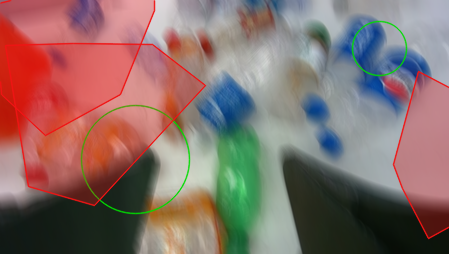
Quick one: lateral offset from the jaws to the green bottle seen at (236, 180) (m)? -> 0.021 m right
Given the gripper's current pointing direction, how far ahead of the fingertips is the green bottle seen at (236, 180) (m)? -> 0.053 m
